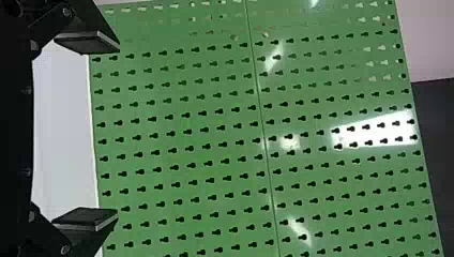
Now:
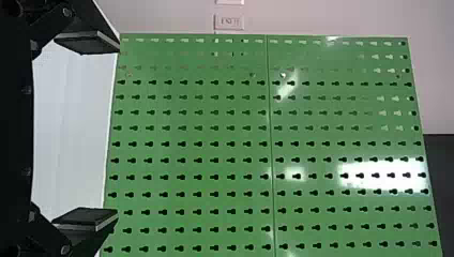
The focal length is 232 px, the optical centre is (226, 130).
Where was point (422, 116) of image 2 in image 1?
[409, 64]
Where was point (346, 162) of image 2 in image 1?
[336, 117]
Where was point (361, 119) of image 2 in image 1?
[348, 72]
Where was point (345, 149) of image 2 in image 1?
[334, 104]
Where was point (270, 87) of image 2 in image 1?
[253, 48]
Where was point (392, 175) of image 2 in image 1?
[382, 125]
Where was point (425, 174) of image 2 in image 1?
[414, 120]
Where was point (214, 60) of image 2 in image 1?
[192, 26]
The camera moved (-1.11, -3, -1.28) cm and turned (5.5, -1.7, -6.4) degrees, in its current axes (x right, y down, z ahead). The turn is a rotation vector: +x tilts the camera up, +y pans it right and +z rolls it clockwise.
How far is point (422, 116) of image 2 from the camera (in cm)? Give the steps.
Same point in image 1: (409, 64)
Lens distortion: small
Corrected for the turn = (409, 64) rotated by (-5.5, 1.7, 6.4) degrees = (422, 107)
Disparity in y = 107 - 116 = -9 px, too small to triangulate
Estimated depth ~ 85.9 cm
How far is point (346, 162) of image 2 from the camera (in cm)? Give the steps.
Same point in image 1: (336, 117)
Lens distortion: small
Corrected for the turn = (336, 117) rotated by (-5.5, 1.7, 6.4) degrees = (344, 152)
Disparity in y = 152 - 162 = -10 px
Pixels from centre = 152 - 130 = 22 px
Depth = (focal length * move down - pixels from centre * move ahead) / disparity = (232 * (-3) - 22 * (-1.28)) / (-10) = (-696 - (-28.16)) / (-10) = -667.84 / (-10) = 66.8 cm
